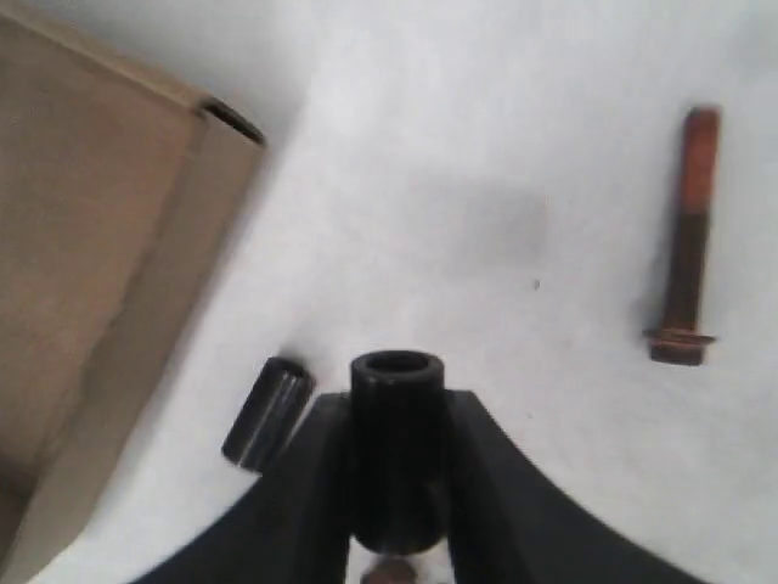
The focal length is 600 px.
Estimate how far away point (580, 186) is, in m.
0.214
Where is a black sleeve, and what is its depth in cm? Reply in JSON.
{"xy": [398, 469], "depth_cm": 10.1}
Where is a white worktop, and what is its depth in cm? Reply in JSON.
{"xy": [511, 146], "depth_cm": 21.4}
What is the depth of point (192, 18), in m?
0.215
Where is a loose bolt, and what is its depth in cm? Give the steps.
Location: (688, 237)
Opposite edges: (679, 364), (686, 116)
Span in the image = √((686 − 679)² + (364 − 116)²) = 248 px
Real span ≈ 8.6 cm
Depth = focal length × real span ÷ span in the image = 600 × 8.6 ÷ 248 = 20.8 cm
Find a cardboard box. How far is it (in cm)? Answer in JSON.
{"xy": [110, 232], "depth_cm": 22.6}
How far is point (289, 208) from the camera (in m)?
0.221
